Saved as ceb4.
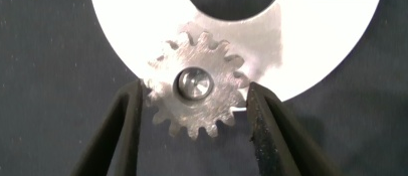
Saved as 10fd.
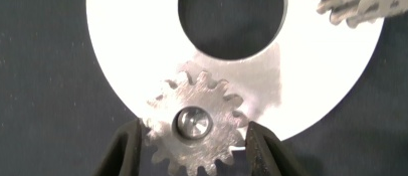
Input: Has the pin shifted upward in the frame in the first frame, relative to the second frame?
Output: Yes
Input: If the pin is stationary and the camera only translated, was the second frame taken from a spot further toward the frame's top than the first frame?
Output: Yes
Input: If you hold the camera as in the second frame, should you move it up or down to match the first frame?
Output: Down
